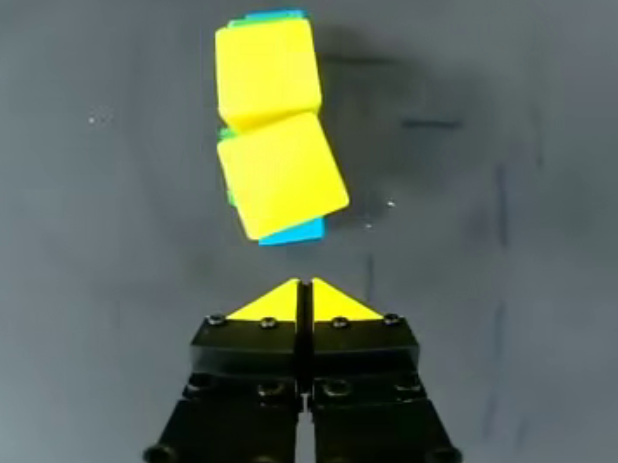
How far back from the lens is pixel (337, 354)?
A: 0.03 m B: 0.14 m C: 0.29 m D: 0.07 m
D
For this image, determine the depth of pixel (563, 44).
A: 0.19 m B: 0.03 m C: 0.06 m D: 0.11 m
A
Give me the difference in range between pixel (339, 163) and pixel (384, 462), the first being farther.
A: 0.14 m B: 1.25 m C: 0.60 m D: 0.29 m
A
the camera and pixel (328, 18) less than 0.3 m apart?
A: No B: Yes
B
